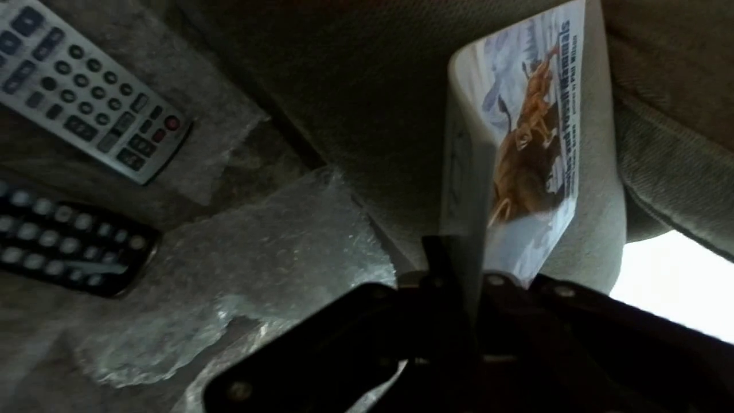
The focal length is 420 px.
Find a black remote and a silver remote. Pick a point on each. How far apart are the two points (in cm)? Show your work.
Black remote: pixel (75, 245), depth ≈ 21.9 cm
Silver remote: pixel (67, 86), depth ≈ 20.7 cm
Offset across the image ≈ 7.9 cm
Depth offset = 21.9 - 20.7 = 1.2 cm
Distance = √(offset across the image² + depth offset²) = √(7.9² + 1.2²) = 8.0 cm
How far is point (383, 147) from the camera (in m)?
0.258
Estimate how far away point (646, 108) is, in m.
0.310
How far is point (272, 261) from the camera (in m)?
0.304
